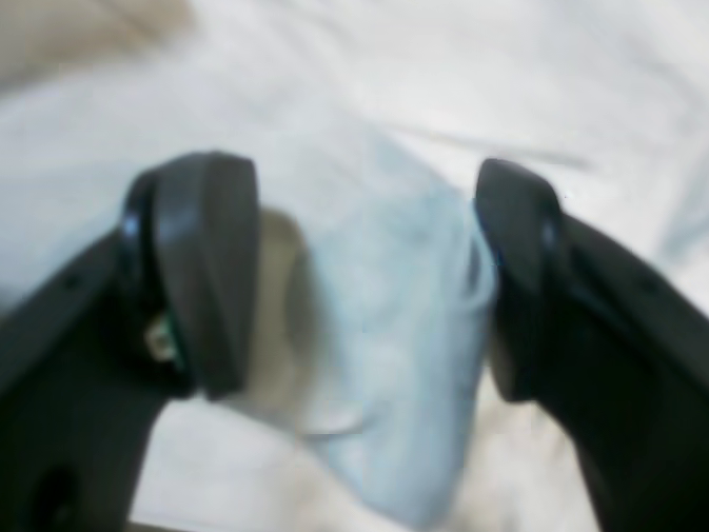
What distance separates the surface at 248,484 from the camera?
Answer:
Approximately 17.3 centimetres.
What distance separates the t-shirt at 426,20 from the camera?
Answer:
Approximately 14.2 centimetres.
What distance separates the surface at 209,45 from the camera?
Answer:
Approximately 12.2 centimetres.
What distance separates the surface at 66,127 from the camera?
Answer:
Approximately 12.1 centimetres.
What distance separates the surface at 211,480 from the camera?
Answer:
Approximately 17.0 centimetres.
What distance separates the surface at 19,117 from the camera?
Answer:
Approximately 11.9 centimetres.
